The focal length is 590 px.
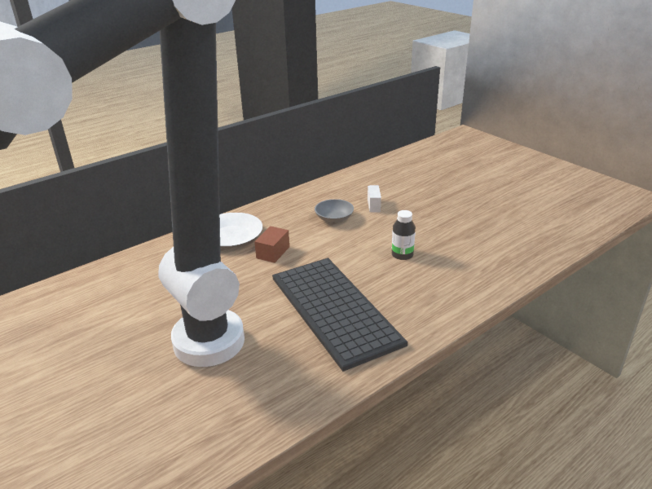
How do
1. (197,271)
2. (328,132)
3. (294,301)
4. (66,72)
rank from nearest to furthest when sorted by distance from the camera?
(66,72)
(197,271)
(294,301)
(328,132)

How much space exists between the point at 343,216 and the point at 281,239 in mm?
179

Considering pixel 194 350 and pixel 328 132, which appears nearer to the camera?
pixel 194 350

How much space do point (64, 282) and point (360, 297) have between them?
2.023 feet

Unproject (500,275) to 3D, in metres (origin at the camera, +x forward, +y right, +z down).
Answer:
(1.201, 0.357, 0.064)

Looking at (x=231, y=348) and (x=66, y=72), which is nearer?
(x=66, y=72)

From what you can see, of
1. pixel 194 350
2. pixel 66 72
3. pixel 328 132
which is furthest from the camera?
pixel 328 132

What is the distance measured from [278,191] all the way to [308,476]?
2.575ft

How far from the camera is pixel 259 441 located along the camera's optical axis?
34.14 inches

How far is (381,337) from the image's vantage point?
3.379 ft

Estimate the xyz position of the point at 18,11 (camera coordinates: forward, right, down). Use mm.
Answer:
(2189, -1150, -870)

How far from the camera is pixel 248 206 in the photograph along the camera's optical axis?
4.831 ft

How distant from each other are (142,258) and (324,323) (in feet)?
1.551

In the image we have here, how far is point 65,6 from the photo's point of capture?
63.8 cm

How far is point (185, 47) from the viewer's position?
76.0cm

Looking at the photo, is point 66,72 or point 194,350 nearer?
point 66,72

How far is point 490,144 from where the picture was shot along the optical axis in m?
1.763

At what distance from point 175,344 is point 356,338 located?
312 mm

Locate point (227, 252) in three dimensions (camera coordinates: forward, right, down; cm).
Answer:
(129.9, -21.8, 1.7)

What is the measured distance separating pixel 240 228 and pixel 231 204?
26.0 centimetres

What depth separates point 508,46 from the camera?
166.9 cm

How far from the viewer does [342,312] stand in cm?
109.2

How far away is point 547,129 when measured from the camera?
1666 mm
